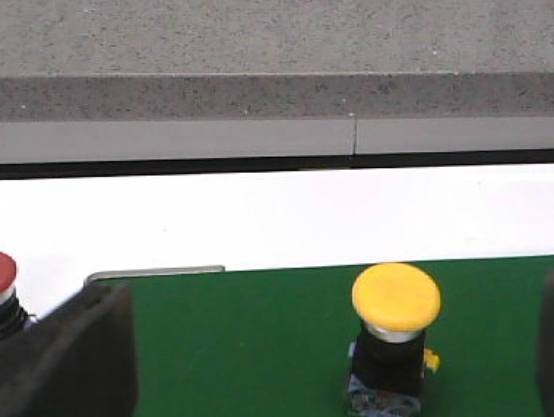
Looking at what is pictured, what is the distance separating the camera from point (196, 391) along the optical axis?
0.36m

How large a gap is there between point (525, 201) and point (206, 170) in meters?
0.26

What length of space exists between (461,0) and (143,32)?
28.1cm

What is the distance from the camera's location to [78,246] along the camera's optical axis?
53.8cm

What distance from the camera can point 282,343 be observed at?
0.38 m

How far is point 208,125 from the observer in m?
0.58

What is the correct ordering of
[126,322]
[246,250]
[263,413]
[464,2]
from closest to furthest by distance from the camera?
[126,322]
[263,413]
[246,250]
[464,2]

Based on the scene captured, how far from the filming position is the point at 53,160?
602 millimetres

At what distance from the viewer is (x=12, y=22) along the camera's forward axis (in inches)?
23.69

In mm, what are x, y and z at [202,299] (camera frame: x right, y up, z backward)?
(-41, -50, -407)

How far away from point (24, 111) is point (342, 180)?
25.2 centimetres

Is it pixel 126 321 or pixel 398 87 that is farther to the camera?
pixel 398 87

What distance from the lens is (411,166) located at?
0.61 m

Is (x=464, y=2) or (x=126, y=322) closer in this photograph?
(x=126, y=322)

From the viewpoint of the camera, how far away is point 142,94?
55.0 centimetres

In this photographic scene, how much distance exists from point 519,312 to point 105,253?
0.959 feet

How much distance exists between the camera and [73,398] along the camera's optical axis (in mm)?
91

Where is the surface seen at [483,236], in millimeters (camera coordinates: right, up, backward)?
(156, -21, -535)

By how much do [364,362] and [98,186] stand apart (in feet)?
1.07

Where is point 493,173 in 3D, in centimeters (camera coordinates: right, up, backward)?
(18.3, 2.9, -59.3)

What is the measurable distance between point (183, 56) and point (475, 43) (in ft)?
0.77

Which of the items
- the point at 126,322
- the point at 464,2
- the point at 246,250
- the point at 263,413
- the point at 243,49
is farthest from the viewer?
the point at 464,2

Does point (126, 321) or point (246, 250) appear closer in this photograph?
point (126, 321)
